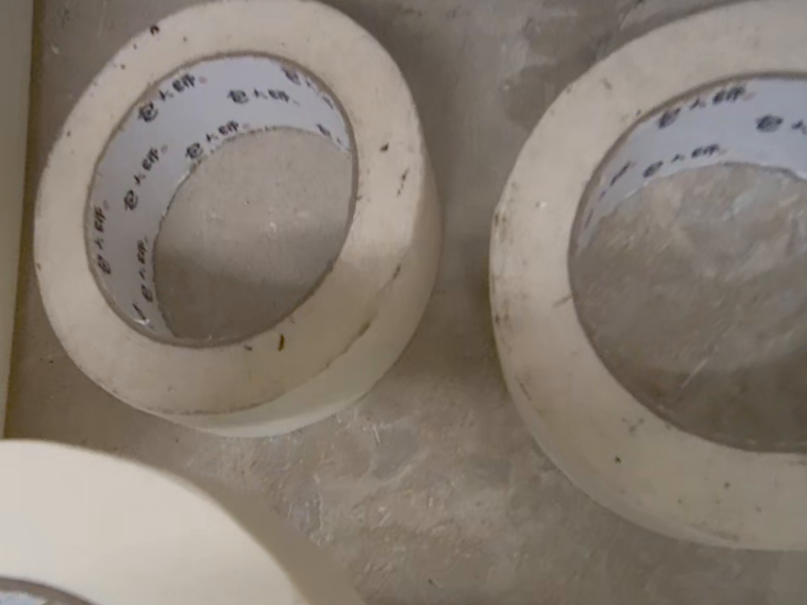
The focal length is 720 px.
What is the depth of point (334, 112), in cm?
20.1
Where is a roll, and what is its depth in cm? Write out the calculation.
Location: (246, 66)
Edge pixels: (36, 269), (430, 171)
Size in pixels = √((430 − 36)² + (269 − 171)²) = 406 px
Real size ≈ 11.4 cm
Distance from the camera = focal length × real size ÷ size in pixels = 720 × 11.4 ÷ 406 = 20.2 cm
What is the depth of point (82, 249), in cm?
20.4
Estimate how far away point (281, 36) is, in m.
0.199
